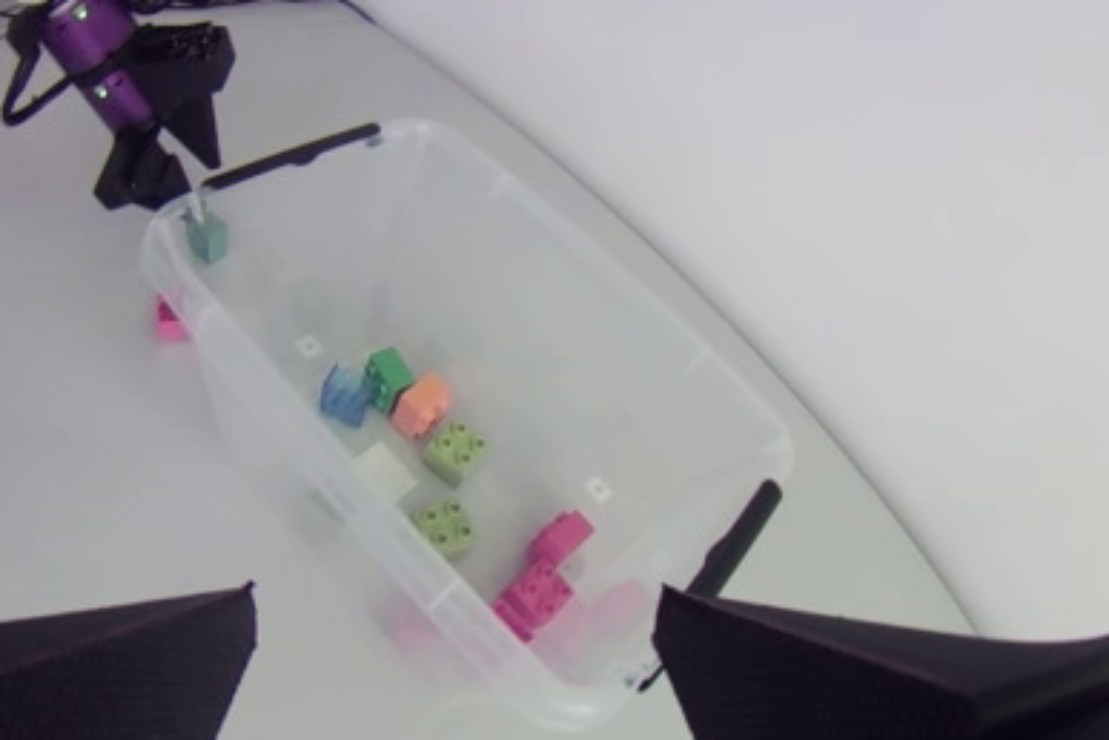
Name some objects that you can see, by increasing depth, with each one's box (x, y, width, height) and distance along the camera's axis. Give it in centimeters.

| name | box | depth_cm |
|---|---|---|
| teal toy block | [186, 212, 43, 52] | 29.4 |
| clear plastic bin | [143, 120, 648, 609] | 36.5 |
| pink toy block | [499, 562, 74, 69] | 38.6 |
| green toy block | [413, 499, 63, 60] | 39.4 |
| pink toy block | [527, 511, 66, 54] | 40.0 |
| blue toy block | [318, 364, 55, 63] | 41.9 |
| green toy block | [421, 422, 66, 66] | 42.3 |
| green toy block | [364, 347, 52, 66] | 42.4 |
| pink toy block | [390, 373, 60, 66] | 42.5 |

